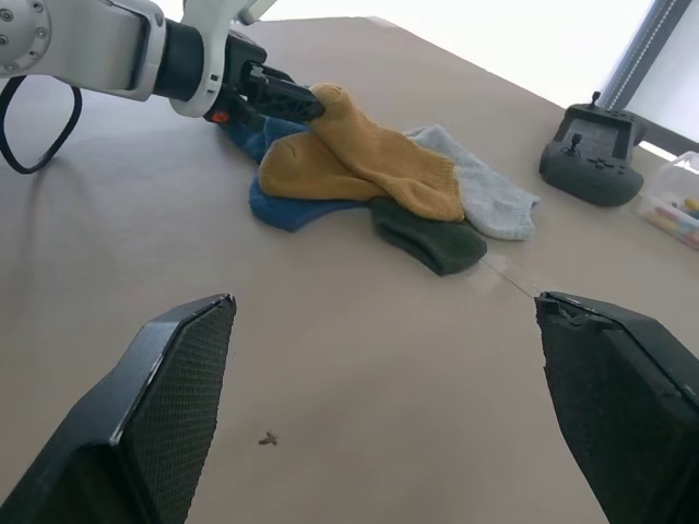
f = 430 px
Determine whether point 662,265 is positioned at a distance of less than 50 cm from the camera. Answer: yes
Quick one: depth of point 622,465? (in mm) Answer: 67
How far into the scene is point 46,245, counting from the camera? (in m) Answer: 0.27
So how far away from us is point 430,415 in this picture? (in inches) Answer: 9
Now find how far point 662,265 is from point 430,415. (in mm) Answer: 286
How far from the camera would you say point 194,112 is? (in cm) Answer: 31
